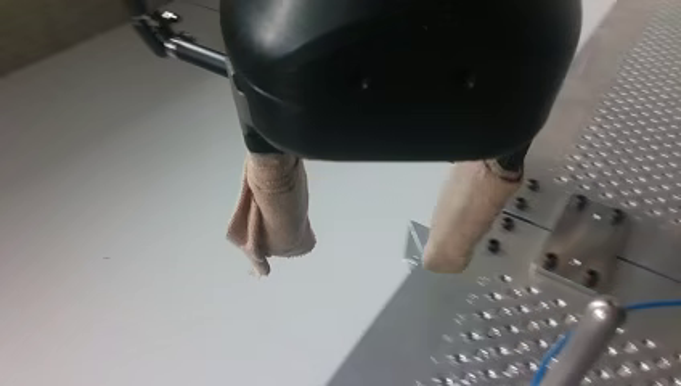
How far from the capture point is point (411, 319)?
0.34 meters

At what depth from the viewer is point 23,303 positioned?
1.04 m

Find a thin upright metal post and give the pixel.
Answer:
[585,333]

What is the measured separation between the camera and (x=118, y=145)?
1.48 m

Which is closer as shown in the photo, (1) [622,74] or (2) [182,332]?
(1) [622,74]

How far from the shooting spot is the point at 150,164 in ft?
4.61

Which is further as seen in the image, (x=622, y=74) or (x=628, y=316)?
(x=622, y=74)

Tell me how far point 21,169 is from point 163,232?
0.55 metres

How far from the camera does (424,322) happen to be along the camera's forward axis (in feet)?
1.10

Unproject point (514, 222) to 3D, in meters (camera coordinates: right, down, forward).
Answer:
(0.141, 0.012, 0.408)

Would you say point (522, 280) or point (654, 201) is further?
point (654, 201)

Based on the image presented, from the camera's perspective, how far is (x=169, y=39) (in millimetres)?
730

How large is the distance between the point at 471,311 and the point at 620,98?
0.36 m

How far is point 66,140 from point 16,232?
39.2 centimetres

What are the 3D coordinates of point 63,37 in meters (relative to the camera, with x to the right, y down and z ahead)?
(-1.138, -0.685, 1.969)

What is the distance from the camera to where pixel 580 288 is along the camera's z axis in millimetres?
356

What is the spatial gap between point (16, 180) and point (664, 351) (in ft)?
5.06

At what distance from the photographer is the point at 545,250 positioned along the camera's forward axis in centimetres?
38.0

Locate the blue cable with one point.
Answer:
(654, 306)
